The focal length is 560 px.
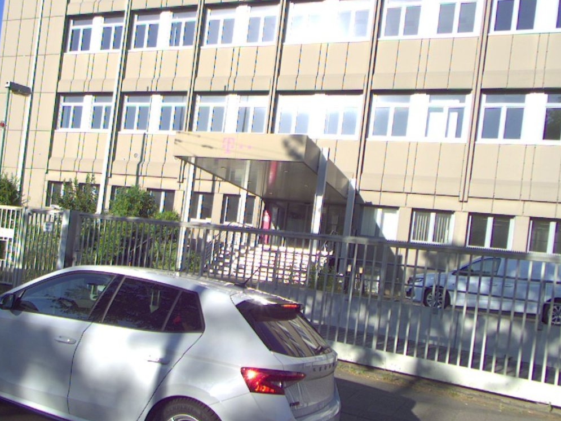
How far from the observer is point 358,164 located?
27649 millimetres

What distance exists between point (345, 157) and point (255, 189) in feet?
16.4

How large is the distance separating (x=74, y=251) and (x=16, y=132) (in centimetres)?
2619

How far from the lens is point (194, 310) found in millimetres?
4232

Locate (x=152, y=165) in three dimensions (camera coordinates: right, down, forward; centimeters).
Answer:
(-719, -243, 3076)

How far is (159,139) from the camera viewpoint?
30989 millimetres

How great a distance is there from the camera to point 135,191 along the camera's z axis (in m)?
27.7

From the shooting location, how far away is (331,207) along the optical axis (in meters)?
28.2

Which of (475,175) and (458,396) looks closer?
(458,396)

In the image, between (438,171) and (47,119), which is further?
(47,119)

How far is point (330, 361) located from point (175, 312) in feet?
3.99

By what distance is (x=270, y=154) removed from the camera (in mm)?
18382

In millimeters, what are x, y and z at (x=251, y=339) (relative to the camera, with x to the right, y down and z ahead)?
(-197, 845, 3751)

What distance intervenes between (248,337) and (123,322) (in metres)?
1.03

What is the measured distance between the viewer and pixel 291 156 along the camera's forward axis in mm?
18165

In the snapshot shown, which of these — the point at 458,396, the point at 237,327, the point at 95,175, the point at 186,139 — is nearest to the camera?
the point at 237,327

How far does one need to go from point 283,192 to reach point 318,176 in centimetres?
606

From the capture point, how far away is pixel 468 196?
85.7 ft

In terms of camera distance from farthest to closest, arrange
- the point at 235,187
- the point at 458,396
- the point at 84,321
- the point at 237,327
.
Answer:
the point at 235,187 > the point at 458,396 > the point at 84,321 > the point at 237,327

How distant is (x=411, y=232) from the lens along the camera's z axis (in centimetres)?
2690

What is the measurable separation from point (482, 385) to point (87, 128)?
29.5 m

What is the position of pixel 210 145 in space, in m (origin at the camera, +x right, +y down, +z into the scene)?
(-2.42, -2.10, 18.98)

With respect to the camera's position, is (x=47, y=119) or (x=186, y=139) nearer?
(x=186, y=139)
